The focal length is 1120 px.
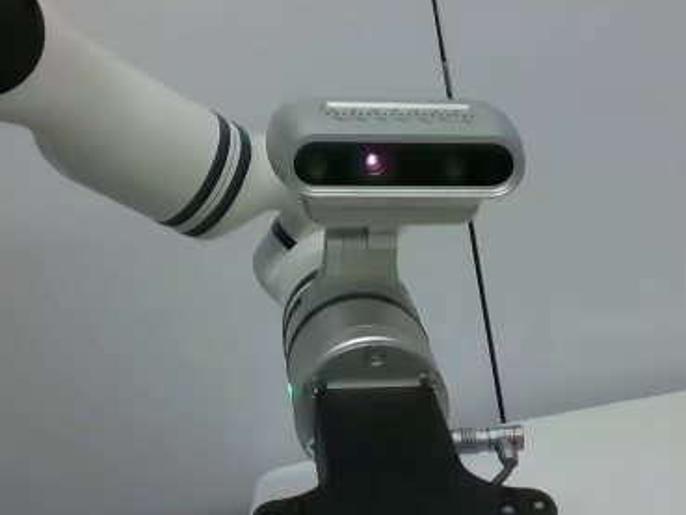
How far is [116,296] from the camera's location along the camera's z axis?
851 mm

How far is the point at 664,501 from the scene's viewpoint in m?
0.681

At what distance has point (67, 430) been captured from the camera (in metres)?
0.867

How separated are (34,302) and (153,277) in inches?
3.47

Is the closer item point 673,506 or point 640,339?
point 673,506

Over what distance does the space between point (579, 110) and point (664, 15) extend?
0.092 metres

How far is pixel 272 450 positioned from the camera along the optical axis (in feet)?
2.860

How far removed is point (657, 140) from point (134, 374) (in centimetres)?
43.2

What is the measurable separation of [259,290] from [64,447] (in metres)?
0.189

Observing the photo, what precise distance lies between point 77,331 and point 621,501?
0.416 metres

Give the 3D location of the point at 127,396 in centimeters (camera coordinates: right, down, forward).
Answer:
(-16.2, 10.5, 86.4)

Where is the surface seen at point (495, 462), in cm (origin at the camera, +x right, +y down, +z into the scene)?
(10.7, 14.4, 78.7)

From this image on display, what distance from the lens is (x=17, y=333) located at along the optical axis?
2.806 ft

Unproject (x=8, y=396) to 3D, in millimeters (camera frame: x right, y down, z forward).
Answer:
(-249, 104, 863)

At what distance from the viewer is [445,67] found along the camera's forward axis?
82.8 cm

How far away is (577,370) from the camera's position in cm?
86.9

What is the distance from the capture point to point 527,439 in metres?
0.825

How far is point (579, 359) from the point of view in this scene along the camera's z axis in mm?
867

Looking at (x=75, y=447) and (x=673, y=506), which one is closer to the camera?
(x=673, y=506)

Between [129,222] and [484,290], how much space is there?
0.887 feet
